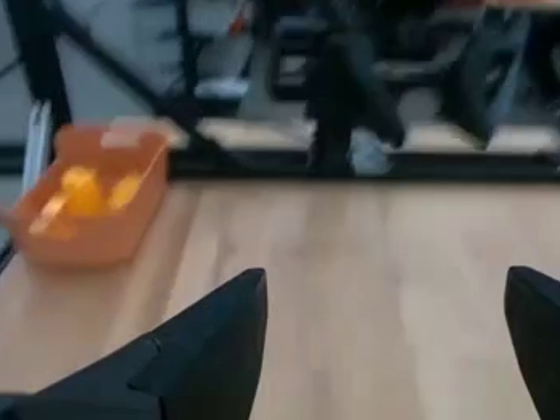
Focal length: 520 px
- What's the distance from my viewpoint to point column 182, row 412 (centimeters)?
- roughly 6.6 centimeters
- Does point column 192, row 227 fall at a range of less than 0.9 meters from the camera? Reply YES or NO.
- YES
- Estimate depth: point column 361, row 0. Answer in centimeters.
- roughly 36.1 centimeters
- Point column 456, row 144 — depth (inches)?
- roughly 30.4 inches
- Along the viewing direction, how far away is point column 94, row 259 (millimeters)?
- roughly 571 millimeters
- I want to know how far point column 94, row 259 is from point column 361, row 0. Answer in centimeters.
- roughly 38.3 centimeters
